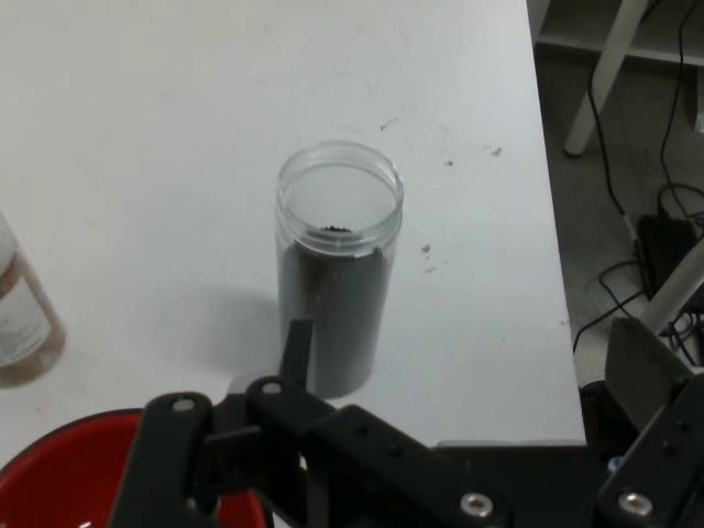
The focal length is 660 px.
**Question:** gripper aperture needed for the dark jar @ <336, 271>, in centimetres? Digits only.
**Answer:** 6.1

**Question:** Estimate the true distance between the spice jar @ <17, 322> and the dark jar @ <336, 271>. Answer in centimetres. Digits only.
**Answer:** 20.2

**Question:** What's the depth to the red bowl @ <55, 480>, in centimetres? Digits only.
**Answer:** 36.0

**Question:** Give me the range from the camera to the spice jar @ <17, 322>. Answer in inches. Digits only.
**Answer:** 15.5

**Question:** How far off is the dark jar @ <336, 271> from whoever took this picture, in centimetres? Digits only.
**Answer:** 32.7

